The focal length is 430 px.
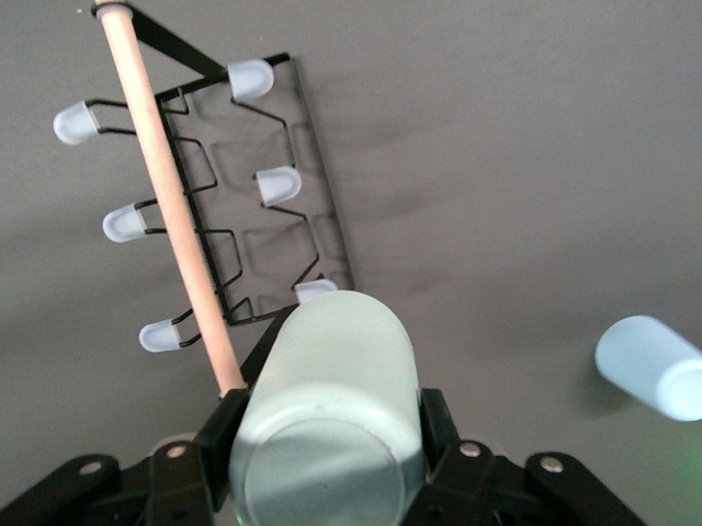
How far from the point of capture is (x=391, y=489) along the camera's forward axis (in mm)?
117

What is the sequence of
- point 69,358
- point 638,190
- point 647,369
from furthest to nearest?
point 69,358 → point 638,190 → point 647,369

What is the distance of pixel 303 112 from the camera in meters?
0.39

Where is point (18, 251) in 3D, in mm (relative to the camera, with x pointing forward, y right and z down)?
(418, -334, -13)

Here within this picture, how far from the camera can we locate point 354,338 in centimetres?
16.2

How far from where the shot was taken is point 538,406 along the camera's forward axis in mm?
442

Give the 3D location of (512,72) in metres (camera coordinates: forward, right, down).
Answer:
(0.376, 0.142, -0.171)

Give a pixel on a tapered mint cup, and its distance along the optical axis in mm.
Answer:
(329, 423), 116 mm

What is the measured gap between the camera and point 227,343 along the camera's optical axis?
25.2 cm

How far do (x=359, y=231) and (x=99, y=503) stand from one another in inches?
12.87

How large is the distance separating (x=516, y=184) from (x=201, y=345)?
34.9cm

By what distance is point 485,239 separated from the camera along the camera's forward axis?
0.41m

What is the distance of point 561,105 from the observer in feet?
1.25

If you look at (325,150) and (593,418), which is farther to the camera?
(593,418)

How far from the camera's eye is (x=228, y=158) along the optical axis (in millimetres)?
396

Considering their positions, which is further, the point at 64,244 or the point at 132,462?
the point at 132,462

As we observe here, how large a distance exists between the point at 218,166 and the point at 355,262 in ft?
0.52

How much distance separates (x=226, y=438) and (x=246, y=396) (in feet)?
0.08
